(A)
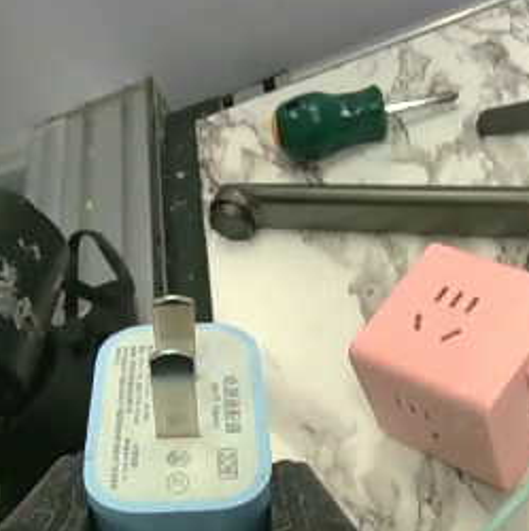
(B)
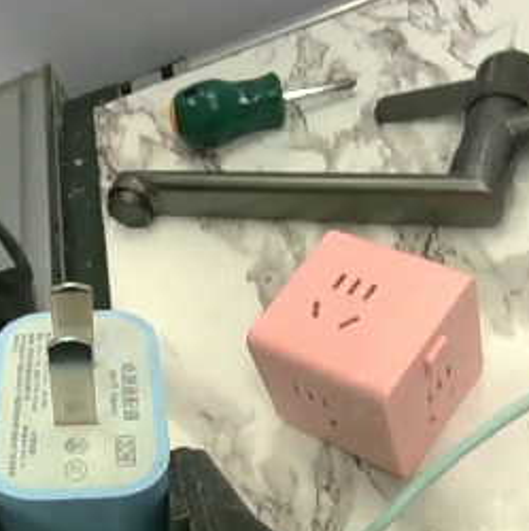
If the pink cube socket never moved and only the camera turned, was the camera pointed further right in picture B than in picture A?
yes

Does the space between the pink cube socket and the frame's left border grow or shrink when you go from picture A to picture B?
shrink

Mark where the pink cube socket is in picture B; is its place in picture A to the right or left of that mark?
right

